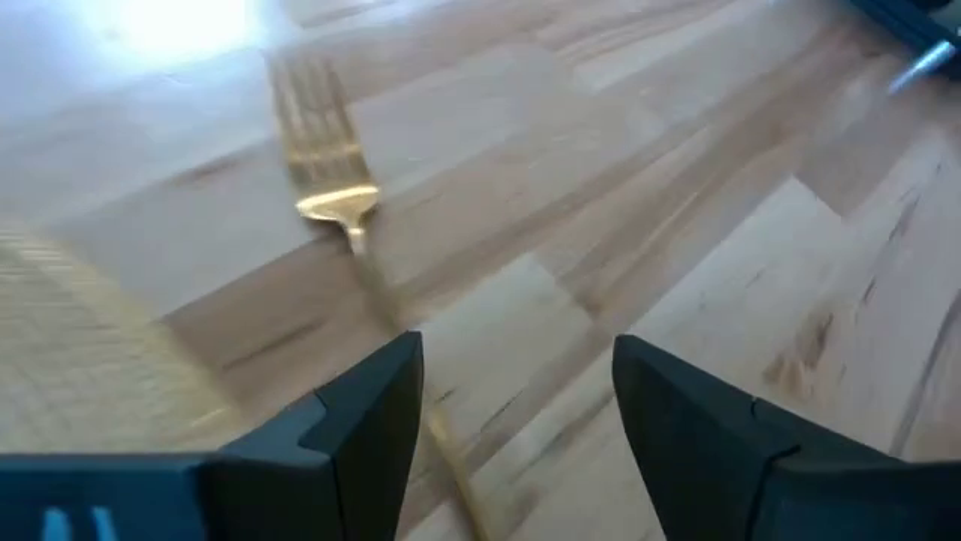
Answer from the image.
Laterally, the fork at (x=332, y=178) lies away from the gripper tips by 6.6cm to the left.
To line up on the fork at (x=332, y=178), the camera view shows the gripper should go up.
Counting only the direction the gripper points, the fork at (x=332, y=178) is ahead of the jaw tips by 8.5cm.
